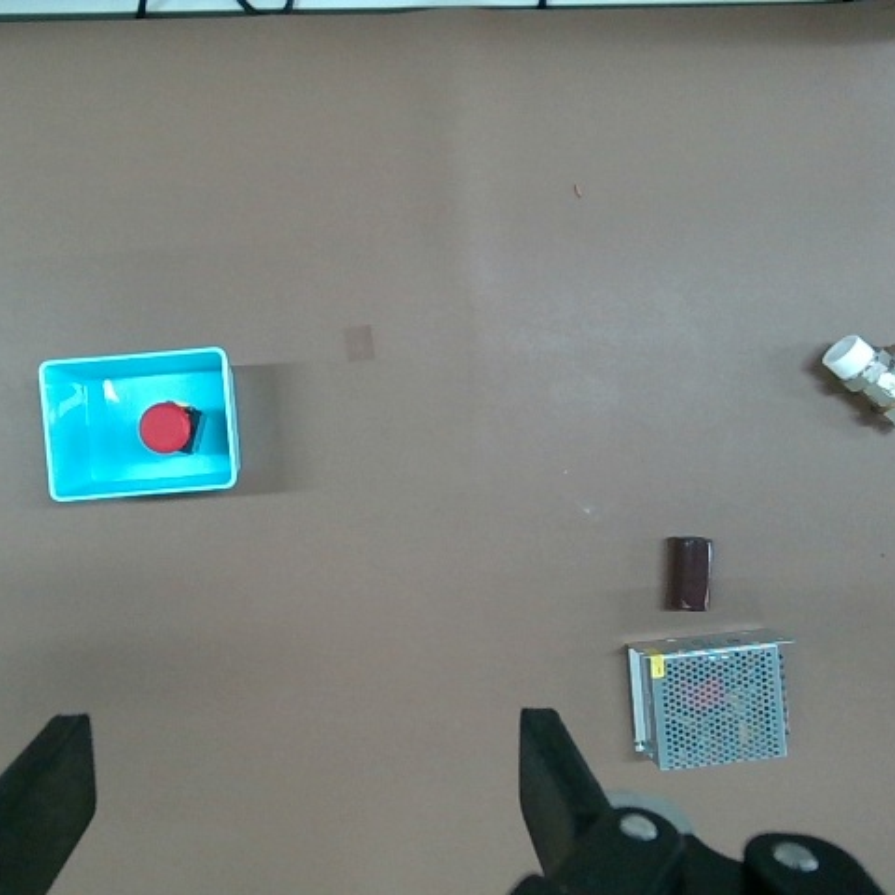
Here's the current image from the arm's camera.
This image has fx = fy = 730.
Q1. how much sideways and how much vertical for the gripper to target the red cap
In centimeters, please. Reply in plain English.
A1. About 13.3 cm to the left and 5.2 cm up.

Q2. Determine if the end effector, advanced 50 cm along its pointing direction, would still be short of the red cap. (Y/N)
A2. N.

